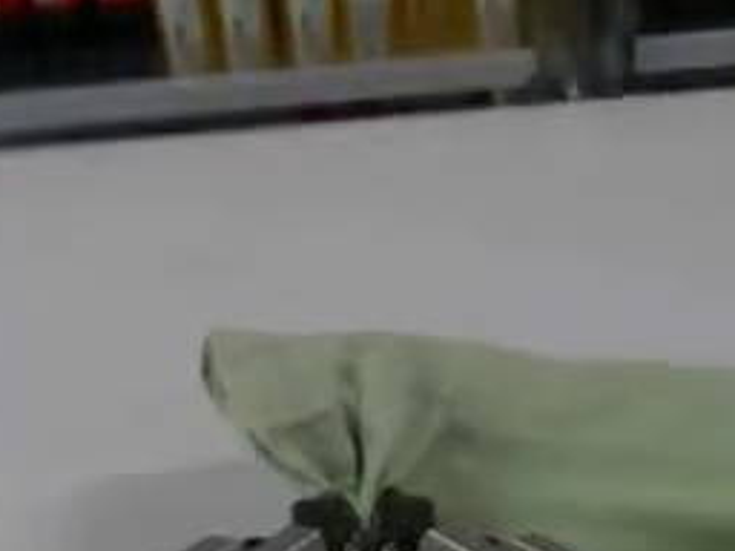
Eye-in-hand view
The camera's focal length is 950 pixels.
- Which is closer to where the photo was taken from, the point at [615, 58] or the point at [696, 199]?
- The point at [696, 199]
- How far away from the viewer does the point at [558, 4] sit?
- 105.5 centimetres
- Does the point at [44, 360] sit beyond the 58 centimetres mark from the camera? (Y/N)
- N
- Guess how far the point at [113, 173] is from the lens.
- 58.0 centimetres
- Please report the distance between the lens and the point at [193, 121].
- 126.9 centimetres
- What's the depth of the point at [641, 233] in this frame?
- 45.8 centimetres
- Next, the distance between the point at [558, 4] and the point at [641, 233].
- 66.3 centimetres
